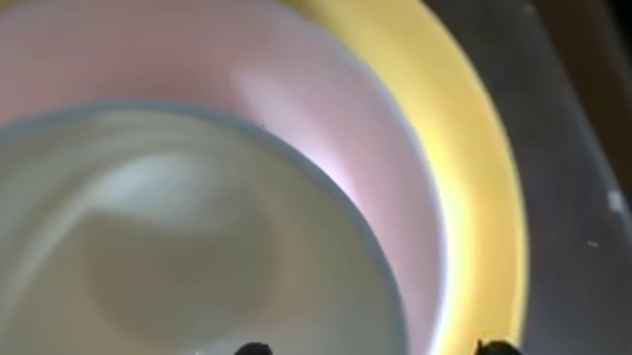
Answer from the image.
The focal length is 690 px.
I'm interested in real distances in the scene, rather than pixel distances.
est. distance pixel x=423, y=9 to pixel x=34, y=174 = 10.3 cm.
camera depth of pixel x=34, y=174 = 17.1 cm.
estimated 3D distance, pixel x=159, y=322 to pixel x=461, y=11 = 11.7 cm.
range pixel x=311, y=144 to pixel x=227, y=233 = 3.2 cm.
